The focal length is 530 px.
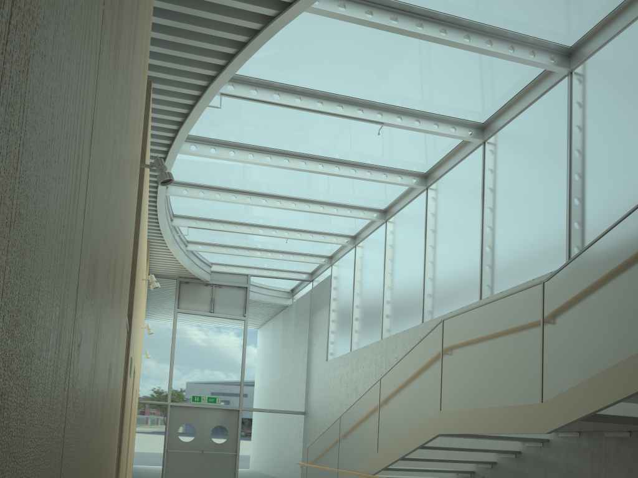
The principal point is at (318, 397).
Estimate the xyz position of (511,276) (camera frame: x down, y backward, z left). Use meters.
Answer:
(-1.64, -7.18, -2.62)

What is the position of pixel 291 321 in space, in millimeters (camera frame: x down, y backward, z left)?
(-2268, -15817, 828)

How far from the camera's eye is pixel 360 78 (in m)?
6.84

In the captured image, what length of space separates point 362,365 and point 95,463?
10.3 metres

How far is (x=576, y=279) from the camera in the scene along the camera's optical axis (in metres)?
4.00

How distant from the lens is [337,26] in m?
5.92

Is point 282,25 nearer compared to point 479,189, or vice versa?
point 282,25

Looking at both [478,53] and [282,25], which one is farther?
[478,53]

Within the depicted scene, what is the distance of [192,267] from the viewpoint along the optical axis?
1386 cm

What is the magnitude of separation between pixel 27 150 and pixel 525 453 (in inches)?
268

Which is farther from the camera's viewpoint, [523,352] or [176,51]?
[176,51]

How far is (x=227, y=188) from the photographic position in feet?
33.2

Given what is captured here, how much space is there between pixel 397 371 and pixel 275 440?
359 inches

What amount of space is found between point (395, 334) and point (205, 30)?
6.21 m

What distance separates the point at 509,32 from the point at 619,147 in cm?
185

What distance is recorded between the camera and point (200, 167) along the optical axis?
929 cm

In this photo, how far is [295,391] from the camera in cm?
1570

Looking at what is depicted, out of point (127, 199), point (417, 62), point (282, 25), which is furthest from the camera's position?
point (417, 62)

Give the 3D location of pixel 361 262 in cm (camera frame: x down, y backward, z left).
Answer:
(-318, -1247, -99)

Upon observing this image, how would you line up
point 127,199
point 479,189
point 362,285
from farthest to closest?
point 362,285, point 479,189, point 127,199

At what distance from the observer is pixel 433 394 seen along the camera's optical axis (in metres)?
5.83

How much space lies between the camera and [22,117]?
19.7 inches

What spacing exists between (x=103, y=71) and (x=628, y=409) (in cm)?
552
